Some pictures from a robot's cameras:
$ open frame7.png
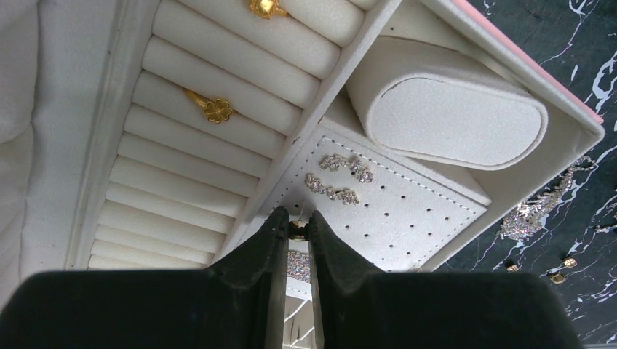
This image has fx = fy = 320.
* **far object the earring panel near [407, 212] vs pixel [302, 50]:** earring panel near [407, 212]
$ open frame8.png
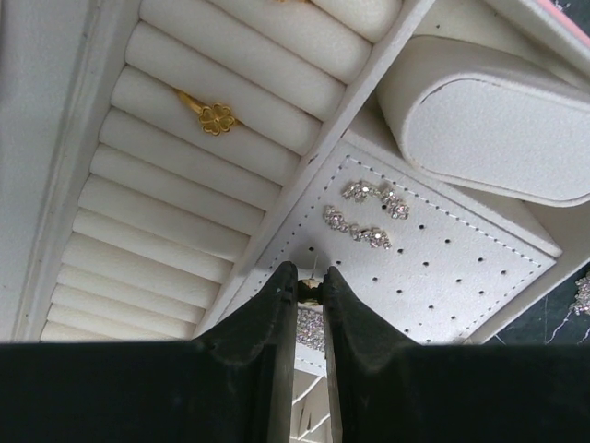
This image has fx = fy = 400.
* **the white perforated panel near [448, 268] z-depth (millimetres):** 147
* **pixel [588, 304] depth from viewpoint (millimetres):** 272
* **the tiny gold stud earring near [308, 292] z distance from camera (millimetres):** 145
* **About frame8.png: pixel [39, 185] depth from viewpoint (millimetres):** 122
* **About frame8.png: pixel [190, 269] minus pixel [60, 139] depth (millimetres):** 44
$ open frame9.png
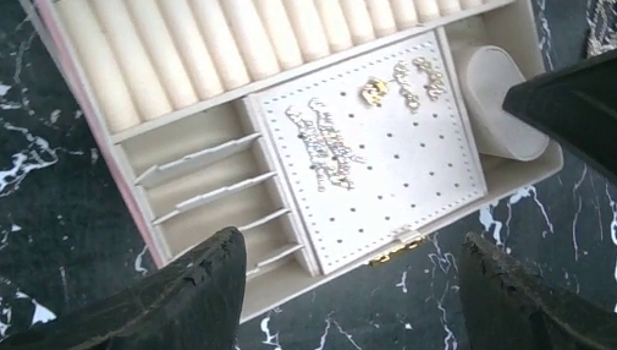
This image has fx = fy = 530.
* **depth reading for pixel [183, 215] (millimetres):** 256
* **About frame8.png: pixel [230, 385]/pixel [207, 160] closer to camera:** pixel [230, 385]
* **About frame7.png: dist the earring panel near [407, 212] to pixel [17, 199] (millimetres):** 153
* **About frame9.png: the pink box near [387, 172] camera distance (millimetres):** 274
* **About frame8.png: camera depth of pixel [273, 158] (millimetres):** 131
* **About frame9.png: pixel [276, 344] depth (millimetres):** 357
